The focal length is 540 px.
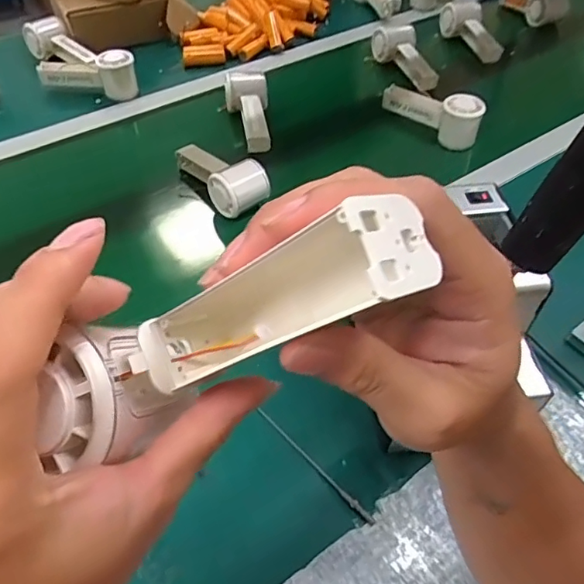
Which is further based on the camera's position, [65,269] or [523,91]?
[523,91]

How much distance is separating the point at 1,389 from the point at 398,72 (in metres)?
0.941

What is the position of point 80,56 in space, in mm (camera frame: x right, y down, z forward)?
(-357, -398, 911)

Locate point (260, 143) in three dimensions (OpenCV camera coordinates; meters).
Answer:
(-0.045, -0.212, 0.769)

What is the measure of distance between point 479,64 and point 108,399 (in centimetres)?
103.1

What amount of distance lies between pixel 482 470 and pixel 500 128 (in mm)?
1265

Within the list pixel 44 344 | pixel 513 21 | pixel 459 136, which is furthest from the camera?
pixel 513 21

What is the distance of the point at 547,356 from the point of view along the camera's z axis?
1.721 feet

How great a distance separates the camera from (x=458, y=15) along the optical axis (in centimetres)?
100.4

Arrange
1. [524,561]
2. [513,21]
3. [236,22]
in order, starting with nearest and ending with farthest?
[524,561] < [236,22] < [513,21]

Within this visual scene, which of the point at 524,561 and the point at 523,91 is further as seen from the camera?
the point at 523,91

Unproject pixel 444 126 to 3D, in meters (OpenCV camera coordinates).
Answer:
(0.219, -0.236, 0.771)

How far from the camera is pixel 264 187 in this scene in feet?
2.156

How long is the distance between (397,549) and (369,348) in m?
0.314

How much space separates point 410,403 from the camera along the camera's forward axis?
6.81 inches

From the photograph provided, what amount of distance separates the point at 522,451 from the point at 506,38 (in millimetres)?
1217

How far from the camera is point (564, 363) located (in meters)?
0.524

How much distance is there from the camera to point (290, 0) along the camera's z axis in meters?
1.004

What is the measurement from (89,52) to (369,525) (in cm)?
86.3

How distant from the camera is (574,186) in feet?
0.926

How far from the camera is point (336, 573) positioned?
404 mm

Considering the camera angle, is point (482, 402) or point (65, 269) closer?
point (65, 269)

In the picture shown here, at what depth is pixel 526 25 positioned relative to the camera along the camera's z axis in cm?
110.9
